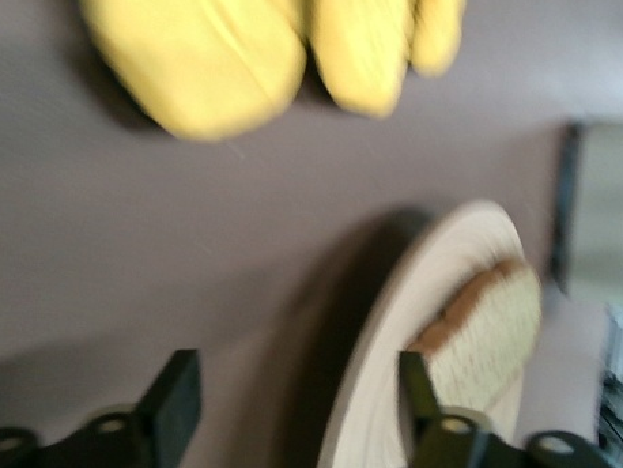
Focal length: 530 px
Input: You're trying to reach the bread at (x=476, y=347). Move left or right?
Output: Right.
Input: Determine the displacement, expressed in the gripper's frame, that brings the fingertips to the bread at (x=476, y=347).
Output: 101 mm to the right; 47 mm down; 161 mm forward.
